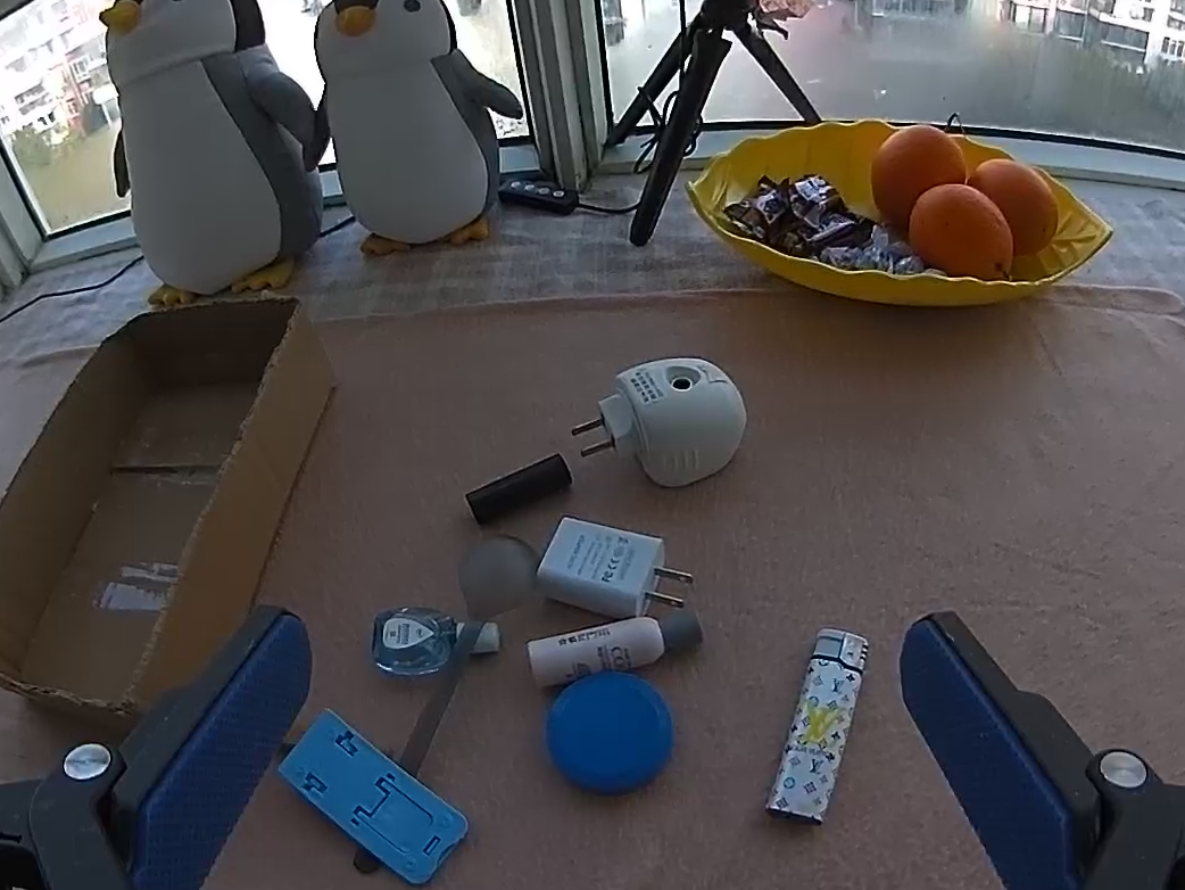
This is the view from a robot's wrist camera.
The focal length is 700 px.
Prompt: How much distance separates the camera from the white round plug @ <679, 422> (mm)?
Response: Close to 320 millimeters.

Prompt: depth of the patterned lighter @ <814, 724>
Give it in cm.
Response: It's about 24.7 centimeters away.

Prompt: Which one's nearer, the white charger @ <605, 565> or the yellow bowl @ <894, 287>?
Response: The white charger, by the look of it.

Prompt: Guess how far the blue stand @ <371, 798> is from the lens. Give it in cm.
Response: That's 23.9 centimeters.

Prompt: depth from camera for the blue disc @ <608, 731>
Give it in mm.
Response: That's 253 millimeters.

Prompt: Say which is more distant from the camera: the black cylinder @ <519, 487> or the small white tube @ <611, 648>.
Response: My answer is the black cylinder.

